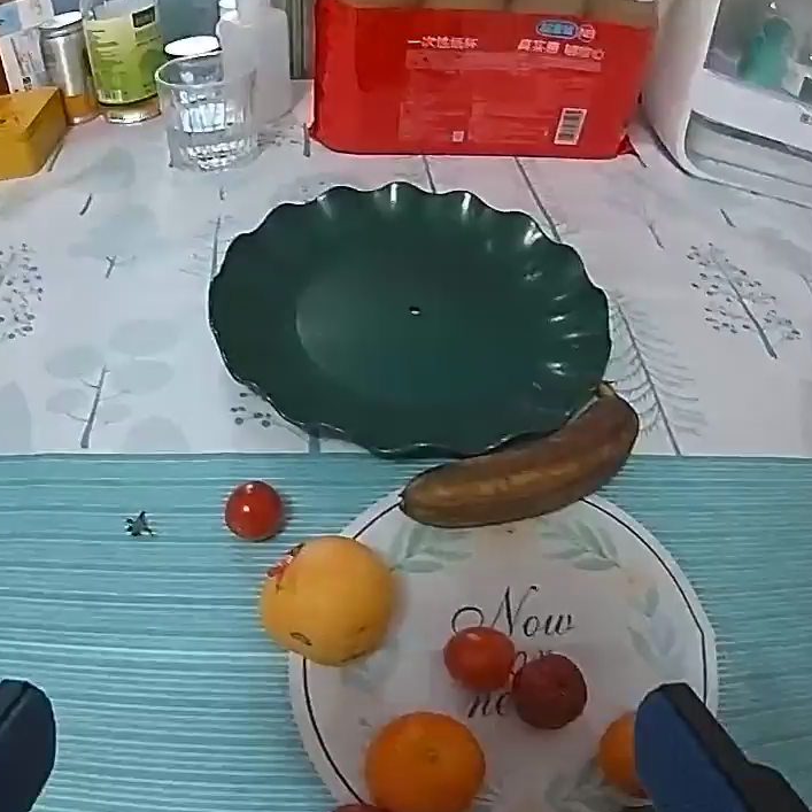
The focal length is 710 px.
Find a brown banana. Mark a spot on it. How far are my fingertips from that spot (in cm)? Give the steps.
Where the fingertips would meet: at (334, 675), depth ≈ 13.1 cm
Brown banana: at (527, 477), depth ≈ 32.4 cm
Ahead = object depth - fingertip depth = 32.4 - 13.1 = 19.3 cm
Right of the fingertips ≈ 9.1 cm
Down from the fingertips ≈ -4.1 cm
Straight-line distance = √(ahead² + right² + down²) = √(19.3² + 9.1² + (-4.1)²) = 21.7 cm
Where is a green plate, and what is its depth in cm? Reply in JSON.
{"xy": [407, 322], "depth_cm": 42.0}
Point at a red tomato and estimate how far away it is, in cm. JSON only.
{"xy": [254, 508], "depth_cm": 32.7}
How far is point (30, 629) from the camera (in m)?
0.311
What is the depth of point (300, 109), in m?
0.607
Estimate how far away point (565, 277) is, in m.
0.427
